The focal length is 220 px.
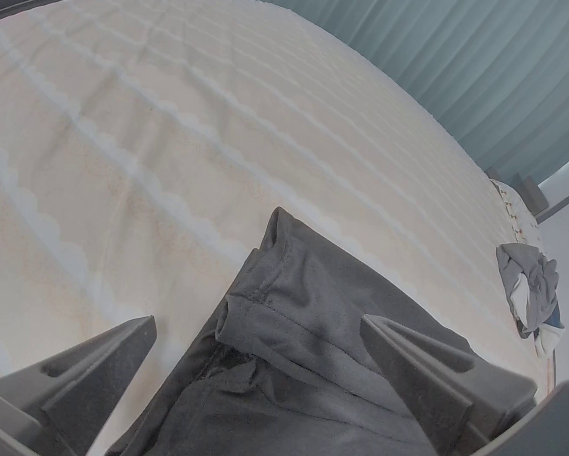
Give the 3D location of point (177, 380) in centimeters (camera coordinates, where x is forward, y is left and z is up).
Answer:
(9.6, 5.3, -8.1)

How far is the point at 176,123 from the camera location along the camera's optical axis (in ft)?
0.58

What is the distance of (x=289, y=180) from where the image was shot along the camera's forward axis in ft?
0.69

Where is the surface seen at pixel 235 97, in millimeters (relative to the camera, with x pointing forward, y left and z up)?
(235, 56, 154)

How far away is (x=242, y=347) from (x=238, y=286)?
38 millimetres

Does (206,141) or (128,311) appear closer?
(128,311)

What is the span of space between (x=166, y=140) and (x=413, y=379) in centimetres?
21.5

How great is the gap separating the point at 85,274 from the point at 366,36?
163.8 cm

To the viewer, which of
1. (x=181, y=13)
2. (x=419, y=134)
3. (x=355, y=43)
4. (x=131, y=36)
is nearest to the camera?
(x=131, y=36)

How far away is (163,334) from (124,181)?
0.11 m

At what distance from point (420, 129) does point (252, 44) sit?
55.6 cm

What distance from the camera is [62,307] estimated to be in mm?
84

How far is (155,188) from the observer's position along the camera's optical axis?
143 mm

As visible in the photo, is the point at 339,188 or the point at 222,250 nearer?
the point at 222,250

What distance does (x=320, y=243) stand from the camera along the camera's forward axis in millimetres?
185

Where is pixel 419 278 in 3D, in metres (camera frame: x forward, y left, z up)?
(0.243, -0.158, -0.060)

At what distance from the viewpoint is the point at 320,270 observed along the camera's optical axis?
0.17 metres

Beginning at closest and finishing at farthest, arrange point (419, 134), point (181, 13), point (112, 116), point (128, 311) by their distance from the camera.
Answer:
1. point (128, 311)
2. point (112, 116)
3. point (181, 13)
4. point (419, 134)

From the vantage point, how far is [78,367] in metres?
0.04

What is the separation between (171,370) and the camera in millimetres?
101

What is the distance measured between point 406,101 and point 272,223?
36.52 inches

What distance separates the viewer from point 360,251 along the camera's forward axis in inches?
8.39

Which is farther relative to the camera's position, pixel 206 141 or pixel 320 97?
pixel 320 97
